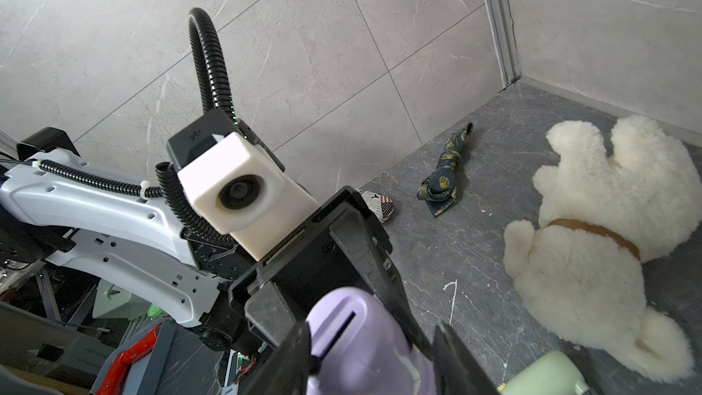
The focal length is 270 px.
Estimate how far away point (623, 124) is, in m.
0.306
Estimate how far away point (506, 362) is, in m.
0.321
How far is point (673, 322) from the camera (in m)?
0.259
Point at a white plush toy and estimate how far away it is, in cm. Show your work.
Position in the image: (629, 203)
Edge pixels: (589, 347), (634, 115)
Size in the image = √((634 − 589)² + (347 − 115)²) = 236 px
Real size ≈ 23.3 cm
Distance = focal length × real size / size in the image = 270 × 23.3 / 236 = 26.7 cm
